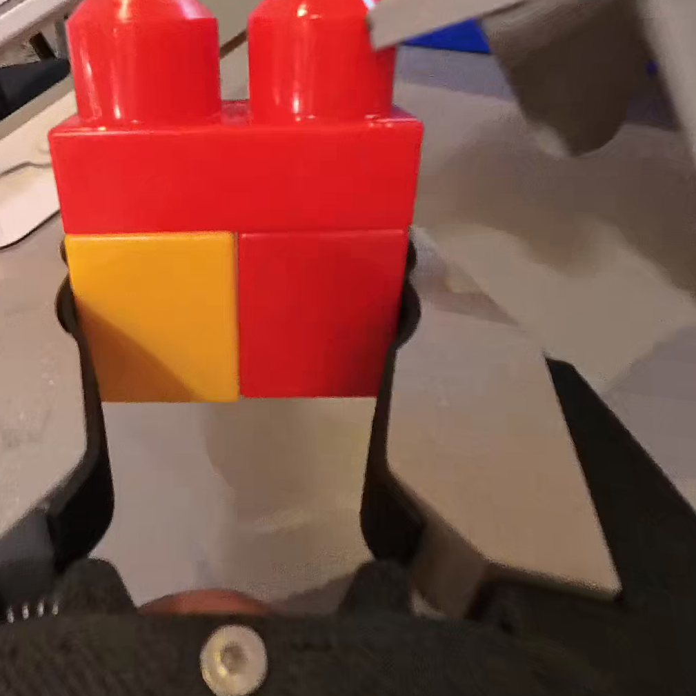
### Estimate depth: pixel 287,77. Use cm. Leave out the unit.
8.7

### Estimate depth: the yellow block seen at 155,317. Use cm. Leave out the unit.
10.2

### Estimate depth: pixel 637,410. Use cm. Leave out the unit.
20.2

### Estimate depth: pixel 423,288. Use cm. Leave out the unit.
10.9

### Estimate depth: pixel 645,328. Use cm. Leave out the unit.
21.7

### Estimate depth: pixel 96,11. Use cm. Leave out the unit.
7.7

